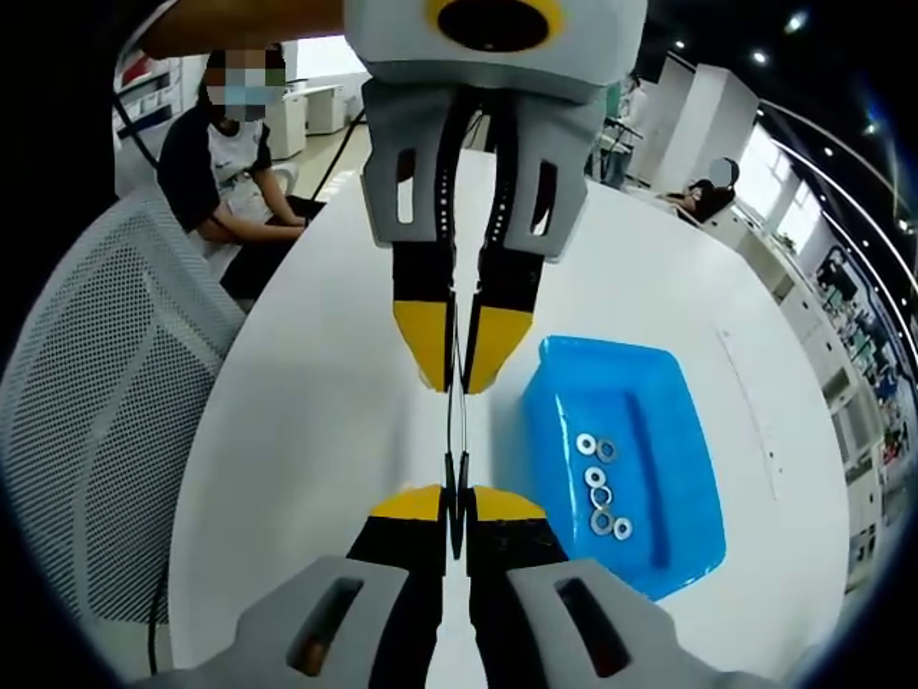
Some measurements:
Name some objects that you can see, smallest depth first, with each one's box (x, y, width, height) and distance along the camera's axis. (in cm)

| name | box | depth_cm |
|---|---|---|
| metal washer | [611, 517, 22, 24] | 16.1 |
| blue plastic bin | [524, 336, 202, 264] | 18.1 |
| metal washer | [584, 467, 23, 22] | 18.4 |
| metal washer | [595, 438, 22, 26] | 19.7 |
| metal washer | [575, 433, 22, 23] | 20.0 |
| white cabinet | [265, 95, 41, 64] | 202.0 |

